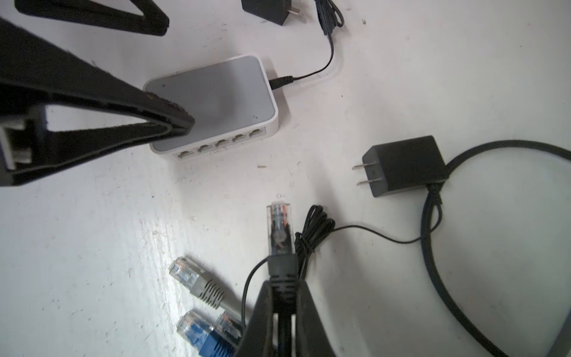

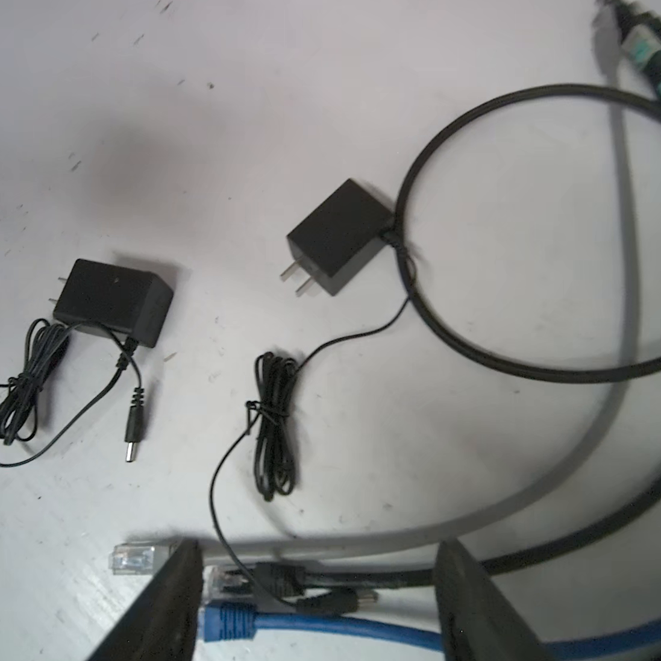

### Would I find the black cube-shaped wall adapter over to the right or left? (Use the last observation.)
Left

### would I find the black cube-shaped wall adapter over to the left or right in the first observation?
Right

